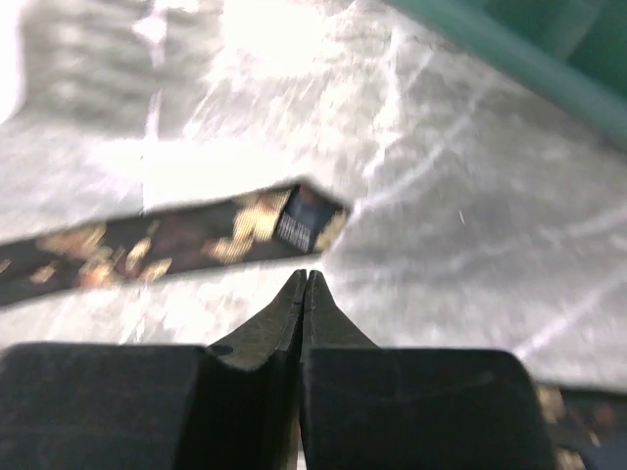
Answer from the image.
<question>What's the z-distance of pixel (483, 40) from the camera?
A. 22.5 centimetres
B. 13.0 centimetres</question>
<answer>B. 13.0 centimetres</answer>
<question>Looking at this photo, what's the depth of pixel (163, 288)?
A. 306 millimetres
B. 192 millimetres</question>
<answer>B. 192 millimetres</answer>
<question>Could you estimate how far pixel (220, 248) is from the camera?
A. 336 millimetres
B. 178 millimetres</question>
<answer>B. 178 millimetres</answer>
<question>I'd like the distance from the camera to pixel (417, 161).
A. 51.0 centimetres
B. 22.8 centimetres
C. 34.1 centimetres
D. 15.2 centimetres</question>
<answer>D. 15.2 centimetres</answer>
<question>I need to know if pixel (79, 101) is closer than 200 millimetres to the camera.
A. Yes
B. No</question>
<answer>A. Yes</answer>
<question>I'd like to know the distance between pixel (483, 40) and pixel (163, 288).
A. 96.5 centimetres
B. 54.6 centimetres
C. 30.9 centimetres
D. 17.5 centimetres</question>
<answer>D. 17.5 centimetres</answer>
